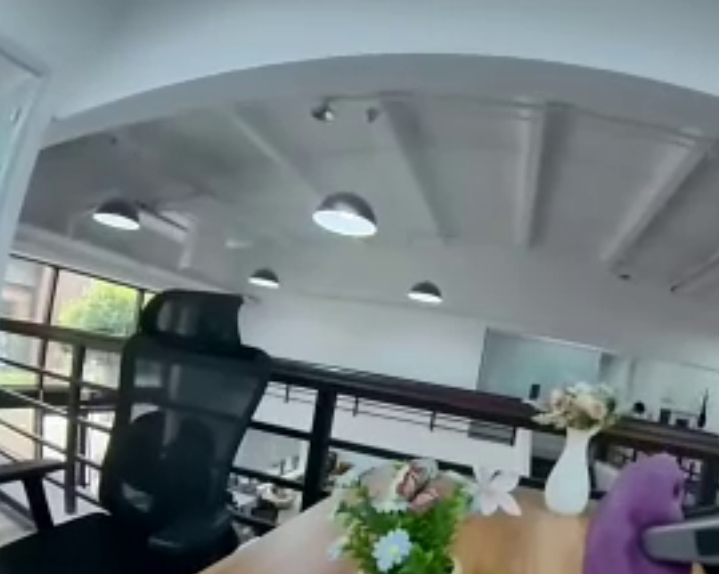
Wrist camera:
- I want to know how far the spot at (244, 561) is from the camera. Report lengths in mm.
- 428 millimeters.
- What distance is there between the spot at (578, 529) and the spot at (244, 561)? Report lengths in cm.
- 64.6 centimeters.
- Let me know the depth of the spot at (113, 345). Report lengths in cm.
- 164.5 centimeters.
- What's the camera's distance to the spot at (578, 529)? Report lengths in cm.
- 63.2 centimeters.
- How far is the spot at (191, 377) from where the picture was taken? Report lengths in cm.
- 113.9 centimeters.
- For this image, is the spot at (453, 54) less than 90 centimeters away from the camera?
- No.
